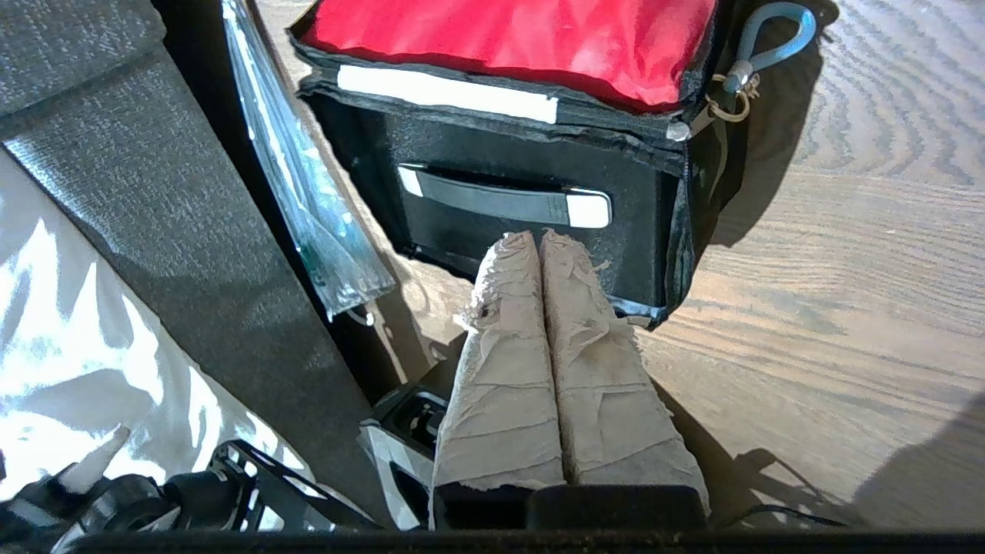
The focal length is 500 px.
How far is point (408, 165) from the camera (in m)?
0.41
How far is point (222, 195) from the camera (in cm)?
73.8
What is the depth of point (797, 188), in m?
0.40
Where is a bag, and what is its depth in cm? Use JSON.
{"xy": [483, 148], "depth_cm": 33.8}
